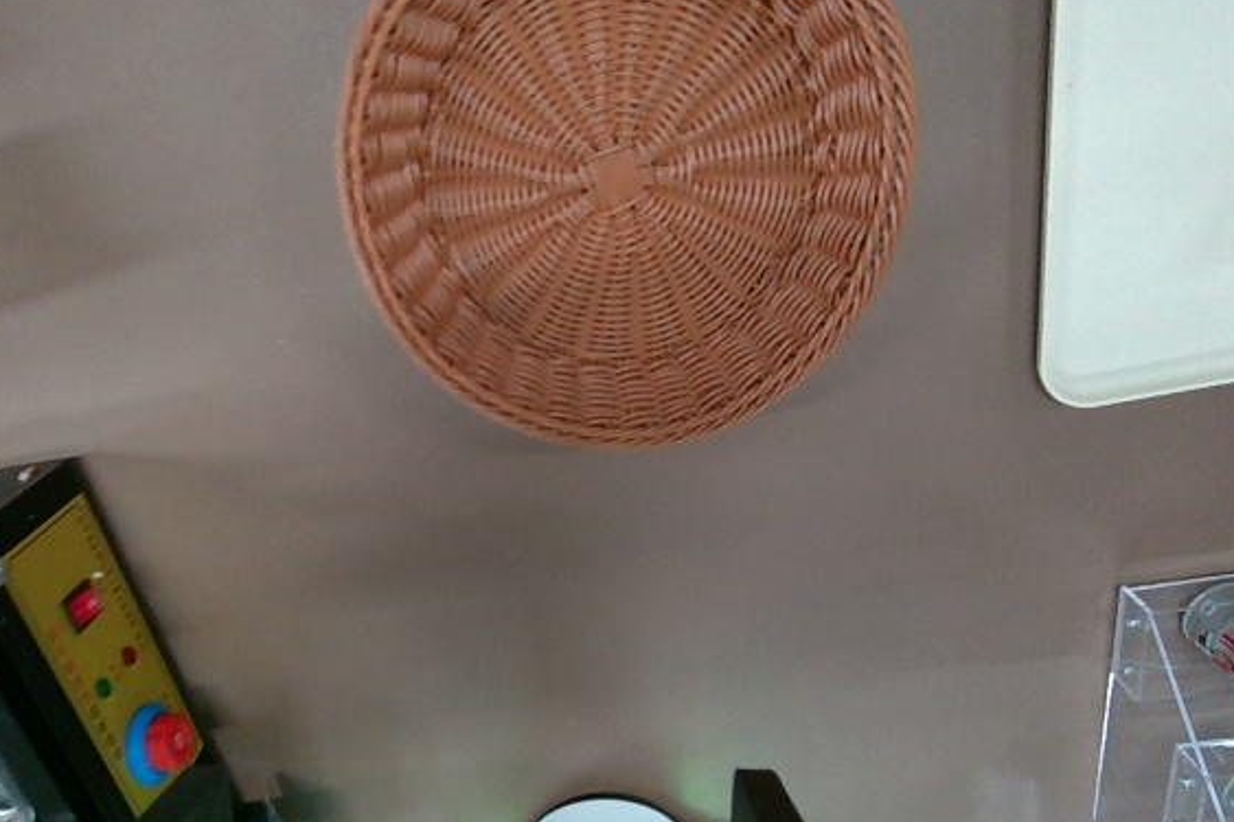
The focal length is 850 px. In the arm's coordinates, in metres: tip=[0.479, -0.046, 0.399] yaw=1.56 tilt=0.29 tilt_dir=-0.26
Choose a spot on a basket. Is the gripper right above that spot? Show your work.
Basket: pixel (625, 185)
Going straight down, the gripper lands at: (572, 321)
Error right in the picture: about 0.029 m
Error up in the picture: about 0.077 m
Picture right, in the arm's axes = (cos(yaw), sin(yaw)) = (cos(1.56), sin(1.56)) = (0.011, 1.000)
Picture up, in the arm's axes = (-sin(yaw), cos(yaw)) = (-1.000, 0.011)
Move = error right * picture right + error up * picture up = 0.029 * (0.011, 1.000) + 0.077 * (-1.000, 0.011) = (-0.077, 0.030) m
New position = tip + move = (0.479, -0.046) + (-0.077, 0.030) = (0.402, -0.016) m
Distance to move = sqrt((-0.077)^2 + 0.030^2) = 0.083 m
Lined up (within 0.02 m)? 0.083 >= 0.02, so no
